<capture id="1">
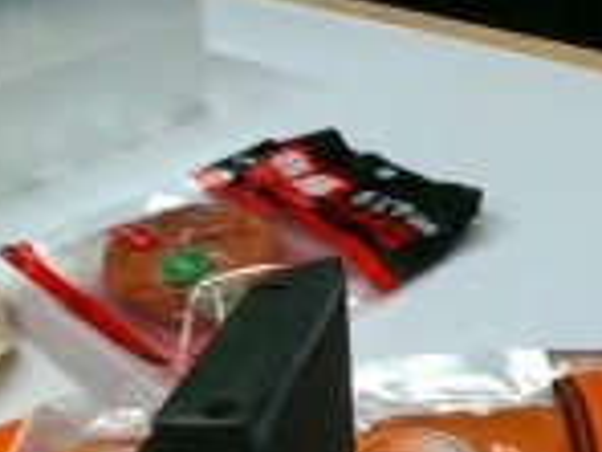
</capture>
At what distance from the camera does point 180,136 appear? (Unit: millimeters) Point 180,136 sits about 467 mm away.
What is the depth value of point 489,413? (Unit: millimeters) Looks like 231 mm.
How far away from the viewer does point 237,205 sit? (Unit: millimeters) It's about 364 mm away.
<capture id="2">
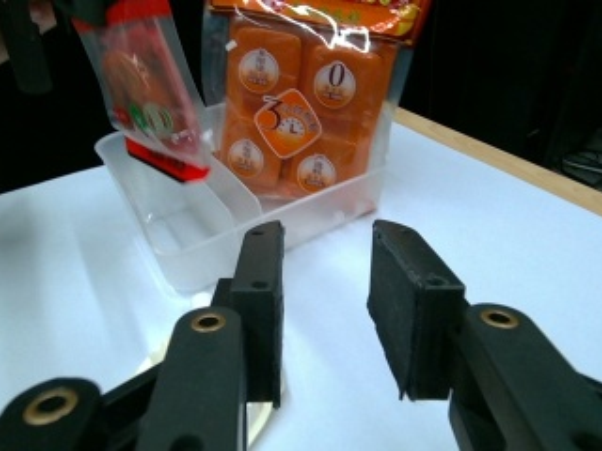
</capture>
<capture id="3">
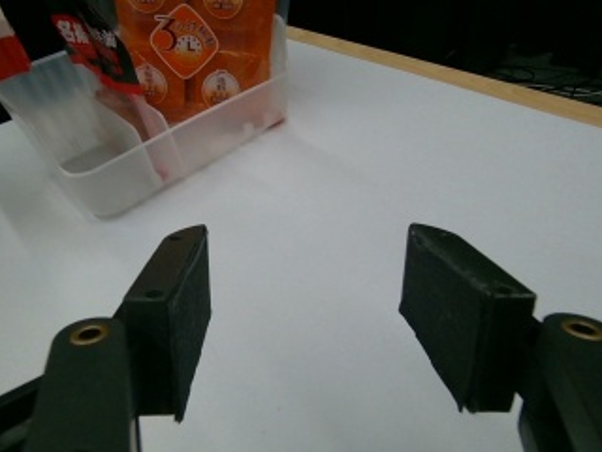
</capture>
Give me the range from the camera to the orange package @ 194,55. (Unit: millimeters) The camera is 366 mm from the orange package @ 194,55.
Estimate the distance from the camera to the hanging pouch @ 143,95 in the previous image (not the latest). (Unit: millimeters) I'd say 218 mm.
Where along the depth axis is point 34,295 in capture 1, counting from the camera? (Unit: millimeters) It's 355 mm away.
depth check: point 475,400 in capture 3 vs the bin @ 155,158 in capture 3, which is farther I'd go with the bin @ 155,158 in capture 3.
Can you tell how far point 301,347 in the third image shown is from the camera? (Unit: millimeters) I'd estimate 230 mm.
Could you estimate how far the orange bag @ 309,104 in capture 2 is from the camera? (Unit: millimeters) 361 mm or so.
